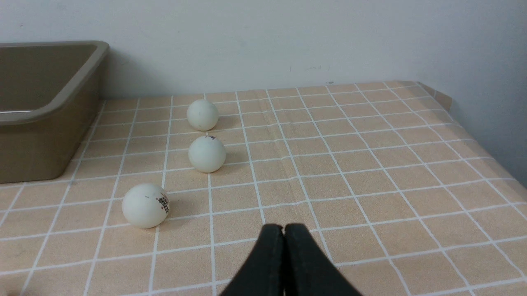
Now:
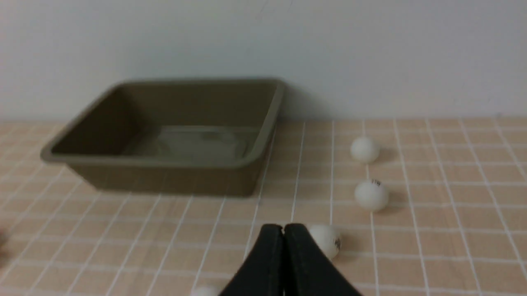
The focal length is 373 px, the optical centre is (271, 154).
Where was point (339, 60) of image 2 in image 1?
[167, 25]
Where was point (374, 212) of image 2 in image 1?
[212, 173]
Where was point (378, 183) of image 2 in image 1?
[213, 137]
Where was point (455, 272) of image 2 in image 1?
[294, 216]
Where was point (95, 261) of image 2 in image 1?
out of view
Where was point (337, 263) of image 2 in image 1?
[167, 229]
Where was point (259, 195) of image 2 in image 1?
[73, 175]
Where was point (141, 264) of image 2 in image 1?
out of view
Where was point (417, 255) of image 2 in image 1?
[256, 207]
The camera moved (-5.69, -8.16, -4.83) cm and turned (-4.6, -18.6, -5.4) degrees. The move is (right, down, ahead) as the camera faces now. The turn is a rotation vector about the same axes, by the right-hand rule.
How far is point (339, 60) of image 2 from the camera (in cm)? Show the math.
In image 1: (167, 25)
Lens distortion: small
Without the rotation = (167, 25) rotated by (4.6, 18.6, 5.4) degrees = (303, -9)
Parallax in y = -9 - 60 = -69 px
Pixels from centre = -9 - 154 = -163 px
Depth = (focal length * move down - pixels from centre * move ahead) / parallax = (373 * (-8.16) - (-163) * (-4.83)) / (-69) = (-3043.68 - 787.29) / (-69) = -3830.97 / (-69) = 55.5 cm
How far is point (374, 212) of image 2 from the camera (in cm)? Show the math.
In image 1: (212, 173)
Lens distortion: small
Without the rotation = (212, 173) rotated by (4.6, 18.6, 5.4) degrees = (334, 143)
Parallax in y = 143 - 212 = -69 px
Pixels from centre = 143 - 154 = -11 px
Depth = (focal length * move down - pixels from centre * move ahead) / parallax = (373 * (-8.16) - (-11) * (-4.83)) / (-69) = (-3043.68 - 53.13) / (-69) = -3096.81 / (-69) = 44.9 cm
